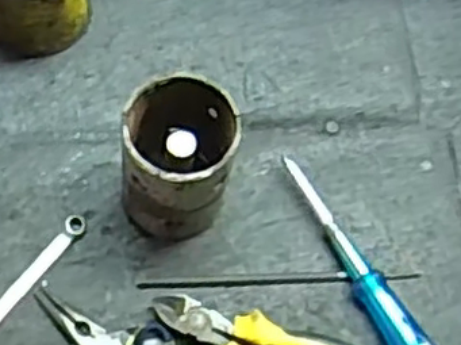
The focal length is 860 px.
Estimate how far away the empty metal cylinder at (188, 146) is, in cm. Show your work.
Edge pixels: (179, 72), (179, 240)
True size ≈ 10.1 cm
Size in pixels = 240 - 72 = 168 px
Depth = focal length · true size / size in pixels = 860 · 10.1 / 168 = 51.7 cm
